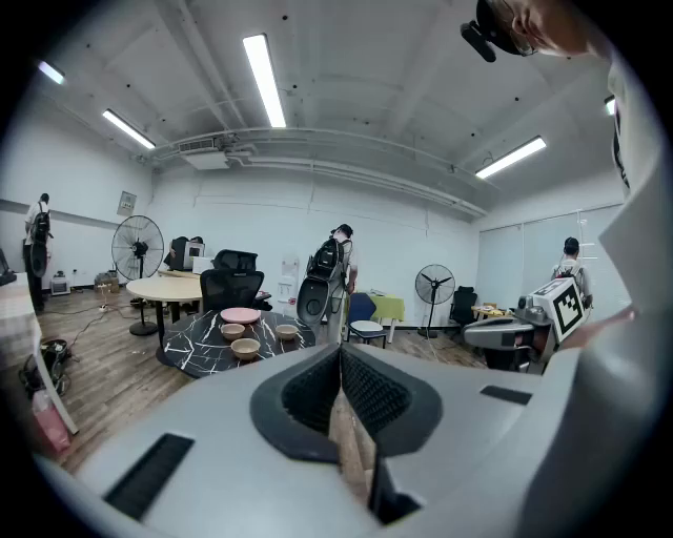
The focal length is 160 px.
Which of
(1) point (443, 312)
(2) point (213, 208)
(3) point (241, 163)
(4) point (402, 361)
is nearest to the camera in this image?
(4) point (402, 361)

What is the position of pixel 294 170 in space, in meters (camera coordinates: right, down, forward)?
(-0.840, -1.954, 2.811)

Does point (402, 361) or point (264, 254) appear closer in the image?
point (402, 361)

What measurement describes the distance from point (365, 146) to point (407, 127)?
2.961 ft

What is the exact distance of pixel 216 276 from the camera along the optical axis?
928 mm

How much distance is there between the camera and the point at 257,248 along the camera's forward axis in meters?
2.732

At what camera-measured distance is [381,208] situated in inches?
117.37

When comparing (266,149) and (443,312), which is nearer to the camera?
(266,149)

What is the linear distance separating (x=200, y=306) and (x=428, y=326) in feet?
11.661

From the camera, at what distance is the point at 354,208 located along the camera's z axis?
293.1cm

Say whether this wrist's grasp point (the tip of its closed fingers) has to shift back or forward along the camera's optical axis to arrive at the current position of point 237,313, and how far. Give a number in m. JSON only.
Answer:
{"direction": "forward", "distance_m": 0.820}

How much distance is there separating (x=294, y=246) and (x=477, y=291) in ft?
13.110

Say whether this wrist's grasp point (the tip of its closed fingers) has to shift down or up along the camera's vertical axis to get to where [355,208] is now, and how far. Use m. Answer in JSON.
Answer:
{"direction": "up", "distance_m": 1.214}

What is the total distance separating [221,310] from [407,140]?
3.784 metres

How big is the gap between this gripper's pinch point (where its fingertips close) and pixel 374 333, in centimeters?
172.0

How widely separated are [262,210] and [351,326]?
2581 millimetres

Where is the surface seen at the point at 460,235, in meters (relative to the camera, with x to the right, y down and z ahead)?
(2.885, -0.773, 3.150)

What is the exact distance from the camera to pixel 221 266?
971 millimetres

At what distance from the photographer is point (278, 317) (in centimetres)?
105.2

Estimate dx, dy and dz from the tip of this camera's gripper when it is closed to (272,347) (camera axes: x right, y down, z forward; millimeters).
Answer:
(-307, 313, 554)

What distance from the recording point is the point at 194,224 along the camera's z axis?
2.606 meters

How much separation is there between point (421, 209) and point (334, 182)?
1.907 m

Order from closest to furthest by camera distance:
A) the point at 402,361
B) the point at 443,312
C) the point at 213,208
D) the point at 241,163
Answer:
the point at 402,361, the point at 241,163, the point at 213,208, the point at 443,312

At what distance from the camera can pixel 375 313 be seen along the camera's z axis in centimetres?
225.5

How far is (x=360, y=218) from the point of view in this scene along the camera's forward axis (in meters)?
2.938

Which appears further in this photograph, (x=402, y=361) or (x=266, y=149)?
(x=266, y=149)

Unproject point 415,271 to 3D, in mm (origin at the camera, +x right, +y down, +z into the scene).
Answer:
(1594, 60, 3024)
